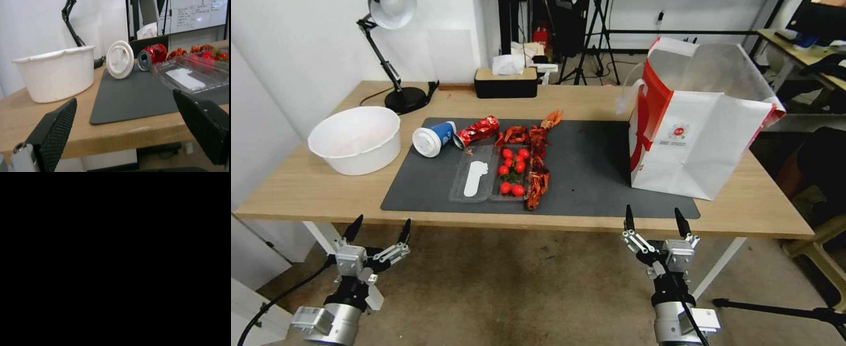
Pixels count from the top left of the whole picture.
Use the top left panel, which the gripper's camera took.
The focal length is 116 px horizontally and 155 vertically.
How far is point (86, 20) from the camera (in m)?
0.750
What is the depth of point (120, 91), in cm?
29.1
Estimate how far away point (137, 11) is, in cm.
87.4
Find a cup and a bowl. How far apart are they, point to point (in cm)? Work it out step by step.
Cup: at (120, 60), depth ≈ 35.8 cm
Bowl: at (57, 71), depth ≈ 27.9 cm
Offset across the image ≈ 16.0 cm
Depth offset = 35.8 - 27.9 = 7.9 cm
Straight-line distance = sqrt(offset across the image^2 + depth offset^2) = sqrt(16.0^2 + 7.9^2) = 17.8 cm
